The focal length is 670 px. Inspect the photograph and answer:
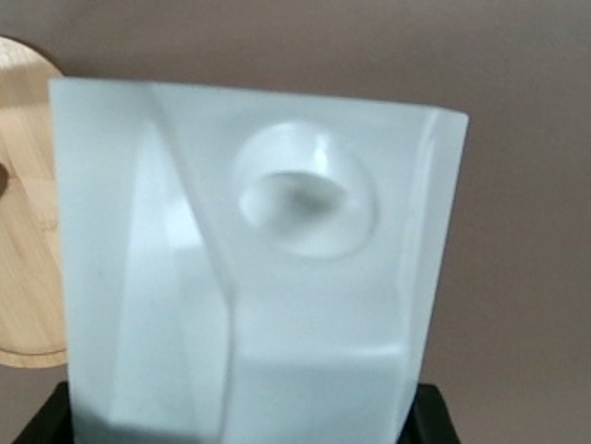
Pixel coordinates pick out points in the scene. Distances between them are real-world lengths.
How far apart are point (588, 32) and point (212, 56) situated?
27.1 cm

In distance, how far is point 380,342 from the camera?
12.5cm

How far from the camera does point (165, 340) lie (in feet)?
0.430

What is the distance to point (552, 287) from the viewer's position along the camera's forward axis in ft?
1.712

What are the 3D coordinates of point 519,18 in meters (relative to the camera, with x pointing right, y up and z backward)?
(0.157, 0.143, -0.465)

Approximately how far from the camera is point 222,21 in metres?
0.427

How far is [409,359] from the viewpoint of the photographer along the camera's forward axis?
0.421ft

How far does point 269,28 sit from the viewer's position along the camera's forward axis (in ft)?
1.424

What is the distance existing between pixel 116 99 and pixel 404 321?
0.224ft

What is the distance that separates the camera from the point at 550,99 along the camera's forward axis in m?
0.484

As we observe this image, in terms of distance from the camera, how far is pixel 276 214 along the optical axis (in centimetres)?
13.1

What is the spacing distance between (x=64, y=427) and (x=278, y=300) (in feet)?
0.171

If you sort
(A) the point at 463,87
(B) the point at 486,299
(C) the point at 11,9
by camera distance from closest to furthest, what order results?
(C) the point at 11,9 < (A) the point at 463,87 < (B) the point at 486,299

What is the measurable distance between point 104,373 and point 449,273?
0.397 meters

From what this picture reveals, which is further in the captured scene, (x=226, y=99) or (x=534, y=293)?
(x=534, y=293)

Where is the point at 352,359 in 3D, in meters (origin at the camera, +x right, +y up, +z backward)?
(0.011, -0.025, -0.126)

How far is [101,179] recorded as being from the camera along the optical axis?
0.405ft

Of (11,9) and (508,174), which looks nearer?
(11,9)

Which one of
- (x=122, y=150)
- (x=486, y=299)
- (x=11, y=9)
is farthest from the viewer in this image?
(x=486, y=299)

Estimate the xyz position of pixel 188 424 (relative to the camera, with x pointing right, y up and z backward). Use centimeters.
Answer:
(-2.1, -4.0, -13.5)

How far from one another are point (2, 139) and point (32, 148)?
18 millimetres

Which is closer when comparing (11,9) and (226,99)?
(226,99)

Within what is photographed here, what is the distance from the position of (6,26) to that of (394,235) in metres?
0.358
